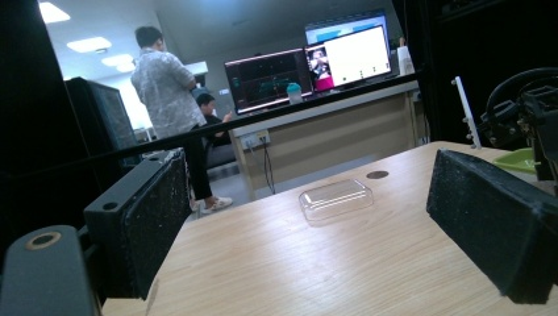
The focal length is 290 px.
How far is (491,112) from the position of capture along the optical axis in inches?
11.48

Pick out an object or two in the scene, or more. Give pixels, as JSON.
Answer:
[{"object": "clear plastic lid", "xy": [334, 198]}]

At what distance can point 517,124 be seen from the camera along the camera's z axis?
0.944 feet

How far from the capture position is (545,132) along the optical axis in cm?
26.7

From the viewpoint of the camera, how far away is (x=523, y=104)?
0.29m

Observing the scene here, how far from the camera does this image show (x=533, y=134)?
0.28 meters

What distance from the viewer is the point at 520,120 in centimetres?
28.9
